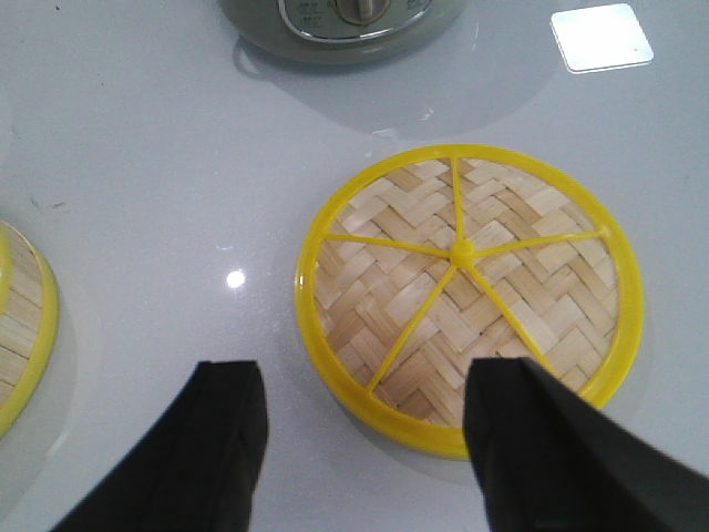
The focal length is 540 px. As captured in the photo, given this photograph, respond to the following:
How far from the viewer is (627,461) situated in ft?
0.24

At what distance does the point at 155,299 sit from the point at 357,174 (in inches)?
6.77

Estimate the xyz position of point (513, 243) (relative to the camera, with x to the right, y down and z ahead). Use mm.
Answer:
(102, -6, 342)

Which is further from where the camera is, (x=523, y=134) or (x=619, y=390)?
(x=523, y=134)

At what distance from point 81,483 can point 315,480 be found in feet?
0.47

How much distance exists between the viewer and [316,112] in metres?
0.47

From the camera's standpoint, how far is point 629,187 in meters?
0.40

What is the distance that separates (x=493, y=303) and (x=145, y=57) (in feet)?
1.34

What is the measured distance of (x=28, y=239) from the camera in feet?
1.41

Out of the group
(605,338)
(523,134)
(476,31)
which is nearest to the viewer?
(605,338)

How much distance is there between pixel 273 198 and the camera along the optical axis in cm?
42.7

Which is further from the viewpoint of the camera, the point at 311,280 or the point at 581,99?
the point at 581,99

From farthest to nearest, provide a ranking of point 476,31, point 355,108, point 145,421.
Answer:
point 476,31, point 355,108, point 145,421

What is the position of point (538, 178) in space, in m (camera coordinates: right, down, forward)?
(0.131, -0.052, 0.383)

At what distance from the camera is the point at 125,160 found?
0.46m

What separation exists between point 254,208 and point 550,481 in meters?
0.37

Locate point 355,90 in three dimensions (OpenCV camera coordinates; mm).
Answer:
(4, -142, 476)

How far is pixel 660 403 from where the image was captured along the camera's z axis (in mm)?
324

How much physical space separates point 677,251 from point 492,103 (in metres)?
0.18

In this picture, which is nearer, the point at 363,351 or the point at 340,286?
the point at 363,351

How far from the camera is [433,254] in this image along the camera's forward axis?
0.34m

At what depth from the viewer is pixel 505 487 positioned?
0.08 m

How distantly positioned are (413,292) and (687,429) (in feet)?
0.57
